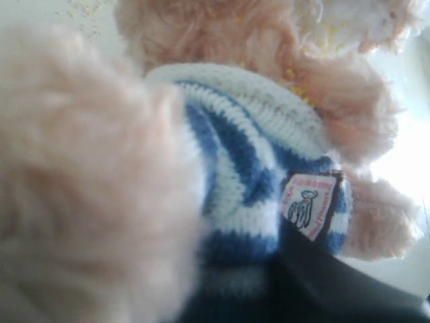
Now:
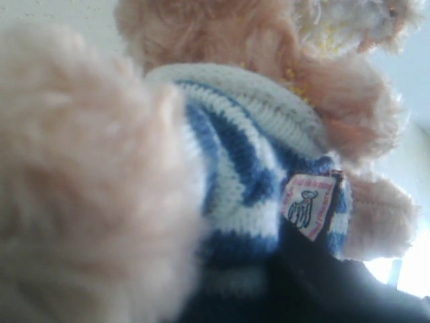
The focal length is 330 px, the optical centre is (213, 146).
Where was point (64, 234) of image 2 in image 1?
moved
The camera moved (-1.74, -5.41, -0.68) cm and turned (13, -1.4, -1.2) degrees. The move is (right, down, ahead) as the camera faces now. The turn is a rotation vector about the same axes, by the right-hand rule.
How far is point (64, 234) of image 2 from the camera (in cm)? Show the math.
Match in image 1: it moved, so can't triangulate
Estimated depth ≈ 6.2 cm
